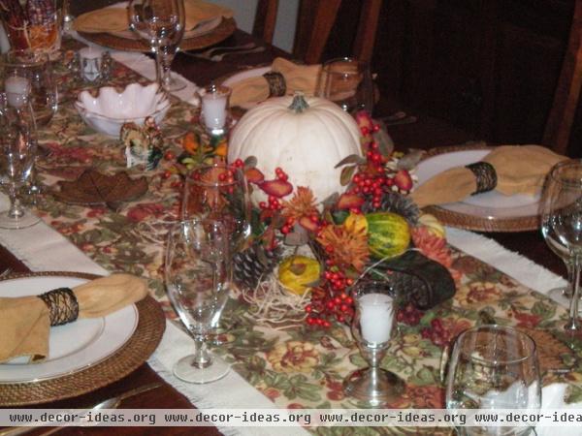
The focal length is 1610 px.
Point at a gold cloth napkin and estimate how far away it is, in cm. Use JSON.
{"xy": [506, 169], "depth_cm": 269.7}
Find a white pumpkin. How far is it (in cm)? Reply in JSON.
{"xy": [297, 141], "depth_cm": 247.4}
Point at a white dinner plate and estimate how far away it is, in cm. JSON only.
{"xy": [479, 201], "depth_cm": 266.4}
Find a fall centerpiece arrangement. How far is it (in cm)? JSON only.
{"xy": [325, 212], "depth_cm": 234.3}
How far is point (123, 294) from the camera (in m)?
2.303
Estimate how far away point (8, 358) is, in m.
2.179
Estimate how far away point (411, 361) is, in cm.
224.4
